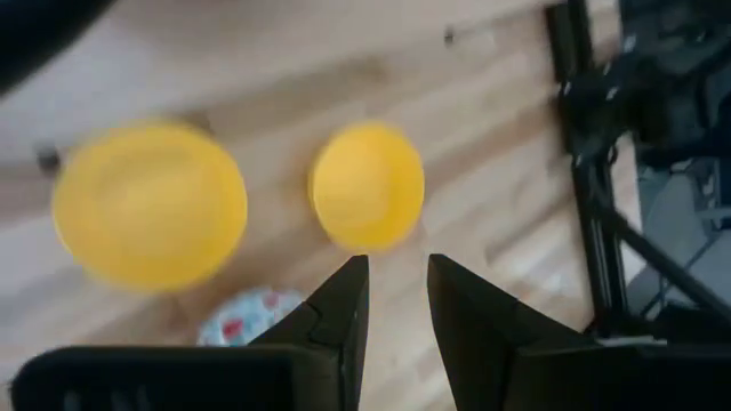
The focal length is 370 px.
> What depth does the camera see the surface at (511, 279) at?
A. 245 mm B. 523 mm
B
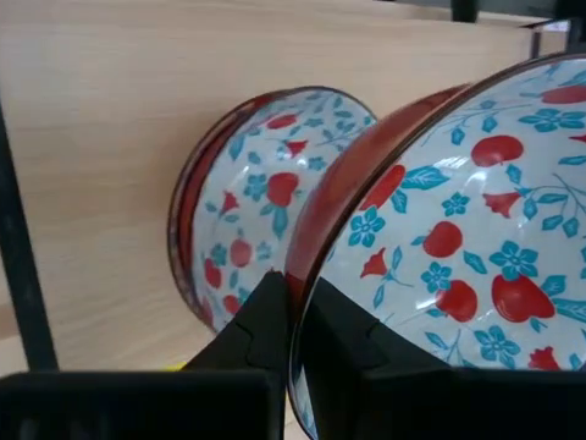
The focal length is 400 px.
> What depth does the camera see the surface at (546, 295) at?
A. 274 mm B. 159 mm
B
